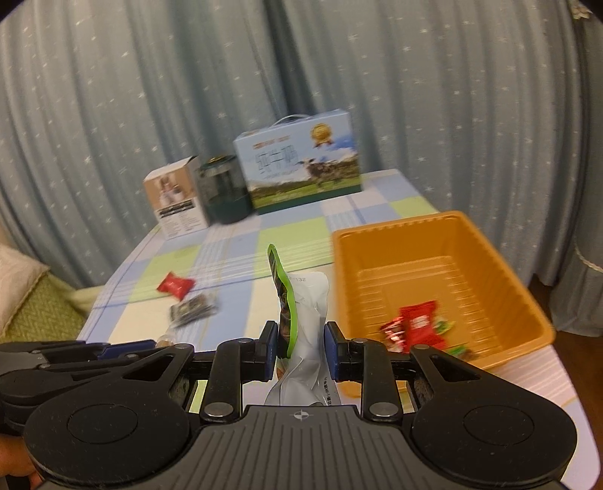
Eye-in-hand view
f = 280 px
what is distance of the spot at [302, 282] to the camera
The depth is 15.2 centimeters.
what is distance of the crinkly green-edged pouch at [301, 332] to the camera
The depth is 13.3 centimeters.
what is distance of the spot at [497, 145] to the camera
The depth is 81.3 centimeters.
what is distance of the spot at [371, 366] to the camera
The depth is 7.8 centimeters.
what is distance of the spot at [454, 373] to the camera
The depth is 7.2 centimeters.
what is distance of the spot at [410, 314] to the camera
The depth is 30.1 centimeters.
